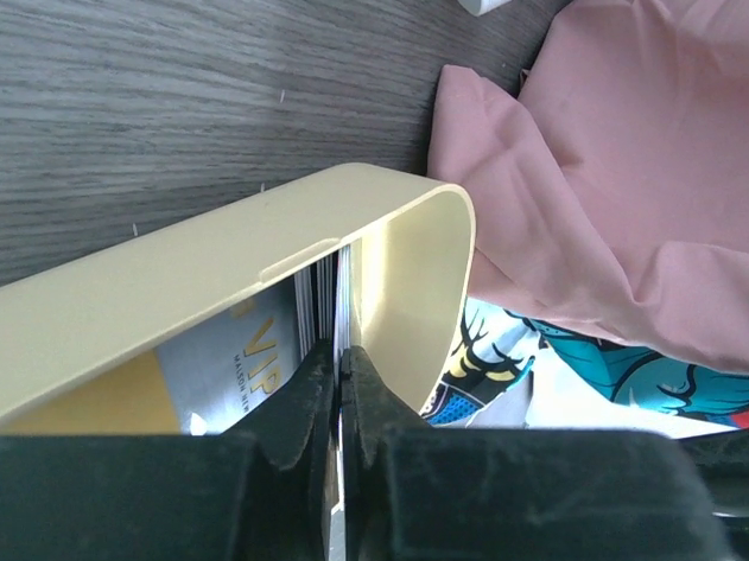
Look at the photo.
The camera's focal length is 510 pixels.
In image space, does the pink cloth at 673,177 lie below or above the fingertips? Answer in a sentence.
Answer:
The pink cloth at 673,177 appears above the fingertips in the picture.
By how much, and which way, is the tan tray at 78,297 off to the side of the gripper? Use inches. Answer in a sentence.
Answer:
For the fingers to line up with the tan tray at 78,297, the hand should shift 1.8 inches left.
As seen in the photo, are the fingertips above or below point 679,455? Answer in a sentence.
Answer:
The fingertips appear above point 679,455 in the photo.
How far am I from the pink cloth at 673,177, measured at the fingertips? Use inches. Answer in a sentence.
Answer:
The gap from the gripper tips to the pink cloth at 673,177 is around 7.1 inches.
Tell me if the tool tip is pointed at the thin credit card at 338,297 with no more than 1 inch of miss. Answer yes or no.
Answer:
Yes.
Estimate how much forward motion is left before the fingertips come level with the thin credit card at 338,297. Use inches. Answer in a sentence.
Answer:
Projected onto the approach axis, the distance from the fingertips to the thin credit card at 338,297 comes to 0.3 inches.
